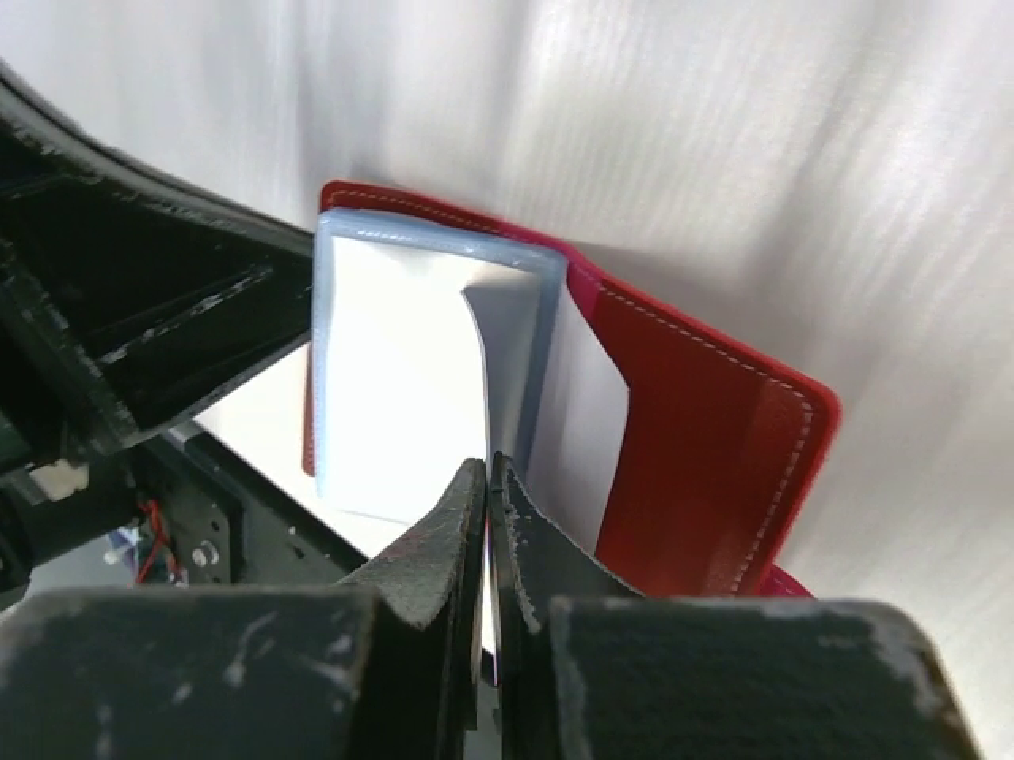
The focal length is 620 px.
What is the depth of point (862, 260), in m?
0.124
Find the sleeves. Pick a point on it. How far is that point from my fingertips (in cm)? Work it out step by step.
Where the fingertips would meet: at (491, 469), depth ≈ 14.9 cm
Sleeves: at (398, 382), depth ≈ 17.9 cm
Ahead = object depth − fingertip depth = 17.9 − 14.9 = 3.0 cm
Right of the fingertips ≈ -2.8 cm
Down from the fingertips ≈ -2.1 cm
Straight-line distance = √(ahead² + right² + down²) = √(3.0² + (-2.8)² + (-2.1)²) = 4.6 cm
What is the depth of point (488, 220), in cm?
17.0
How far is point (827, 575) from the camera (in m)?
0.149
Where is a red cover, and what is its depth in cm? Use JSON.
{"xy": [713, 459], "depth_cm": 14.5}
